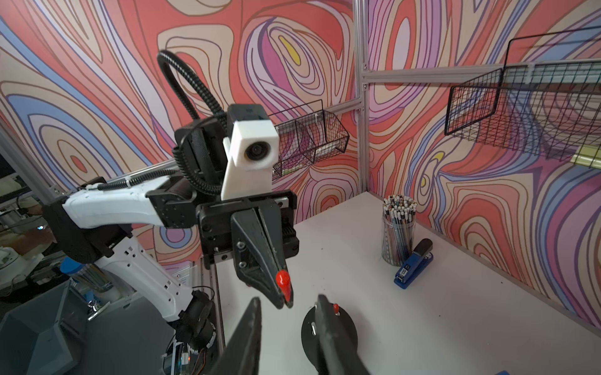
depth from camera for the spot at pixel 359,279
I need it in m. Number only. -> 0.620
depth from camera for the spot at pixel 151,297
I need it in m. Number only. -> 0.441
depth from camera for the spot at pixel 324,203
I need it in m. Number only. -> 0.966
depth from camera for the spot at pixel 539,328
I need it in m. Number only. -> 0.445
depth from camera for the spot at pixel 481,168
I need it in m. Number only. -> 0.558
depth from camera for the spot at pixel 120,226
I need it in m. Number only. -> 0.405
